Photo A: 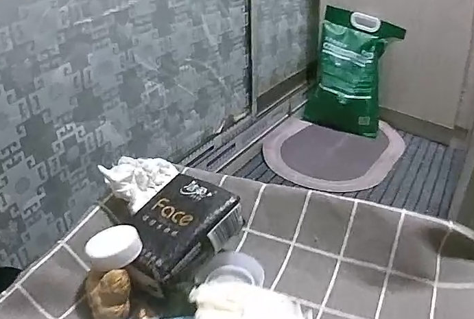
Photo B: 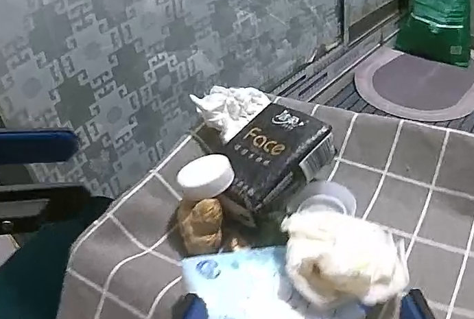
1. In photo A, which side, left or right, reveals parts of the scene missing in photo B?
right
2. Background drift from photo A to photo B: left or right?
right
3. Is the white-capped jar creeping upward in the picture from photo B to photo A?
no
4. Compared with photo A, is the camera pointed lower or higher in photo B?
lower
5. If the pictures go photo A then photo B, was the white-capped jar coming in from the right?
no
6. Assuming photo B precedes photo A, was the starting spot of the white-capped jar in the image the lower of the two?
no
